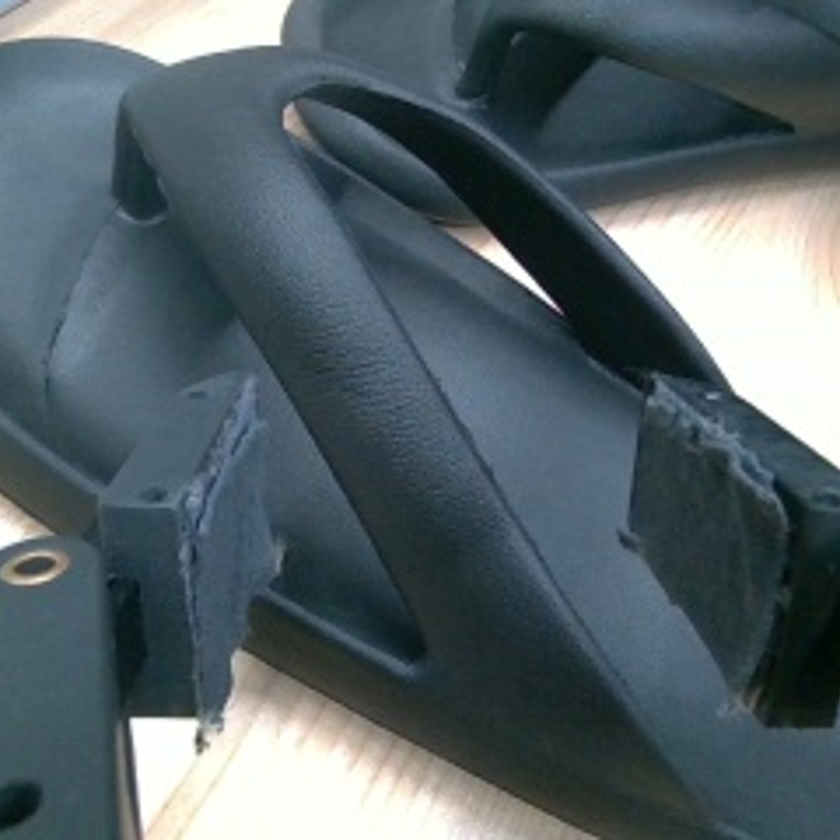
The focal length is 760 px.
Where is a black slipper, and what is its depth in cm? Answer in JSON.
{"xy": [649, 96], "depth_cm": 26.2}
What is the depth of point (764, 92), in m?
0.256
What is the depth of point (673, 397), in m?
0.106
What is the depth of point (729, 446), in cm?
8.9
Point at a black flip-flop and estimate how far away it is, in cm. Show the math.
Position in the image: (110, 250)
Edges: (259, 655), (552, 186)
Size in the image = √((552 − 259)² + (655 − 186)²) = 553 px
True size ≈ 12.5 cm
Distance from the camera = focal length × true size / size in the image = 760 × 12.5 / 553 = 17.2 cm
